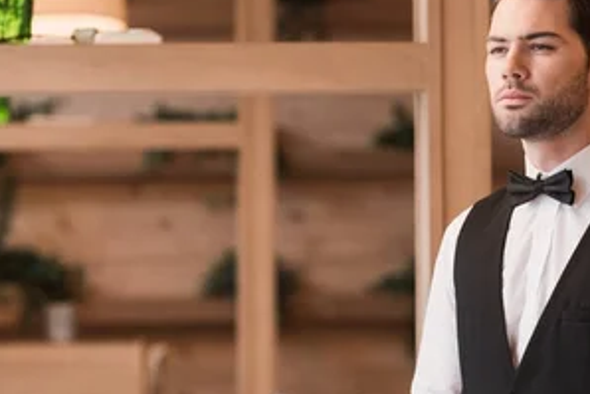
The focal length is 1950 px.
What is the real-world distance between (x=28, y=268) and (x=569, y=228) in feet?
23.0

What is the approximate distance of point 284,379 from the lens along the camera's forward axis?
32.7 feet

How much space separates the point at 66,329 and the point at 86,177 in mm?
1194

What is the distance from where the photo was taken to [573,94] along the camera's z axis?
96.5 inches

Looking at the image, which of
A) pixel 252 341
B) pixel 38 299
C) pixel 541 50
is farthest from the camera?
pixel 38 299

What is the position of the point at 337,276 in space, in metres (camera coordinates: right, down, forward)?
(0.22, 0.41, 10.05)

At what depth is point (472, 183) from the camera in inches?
109

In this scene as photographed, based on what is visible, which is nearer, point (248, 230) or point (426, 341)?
point (426, 341)

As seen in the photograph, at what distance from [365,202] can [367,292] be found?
1.52 feet

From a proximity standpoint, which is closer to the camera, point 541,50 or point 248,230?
point 541,50

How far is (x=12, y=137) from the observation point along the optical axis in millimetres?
7858

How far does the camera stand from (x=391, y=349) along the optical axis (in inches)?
395

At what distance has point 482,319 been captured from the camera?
2.53 meters

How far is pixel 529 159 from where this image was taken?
2.58 metres

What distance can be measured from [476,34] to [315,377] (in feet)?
24.0

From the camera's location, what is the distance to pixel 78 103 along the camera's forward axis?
9726mm

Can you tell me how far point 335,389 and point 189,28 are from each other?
1.98 m

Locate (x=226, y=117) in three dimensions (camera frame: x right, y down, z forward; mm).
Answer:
(-329, -382, 9427)

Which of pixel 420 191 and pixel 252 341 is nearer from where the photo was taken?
pixel 420 191

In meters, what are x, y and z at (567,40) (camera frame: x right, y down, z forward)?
(0.34, -0.20, 2.44)

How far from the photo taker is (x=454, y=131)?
277 cm

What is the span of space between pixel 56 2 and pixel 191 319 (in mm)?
5014

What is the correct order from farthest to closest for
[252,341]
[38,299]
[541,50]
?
[38,299] → [252,341] → [541,50]
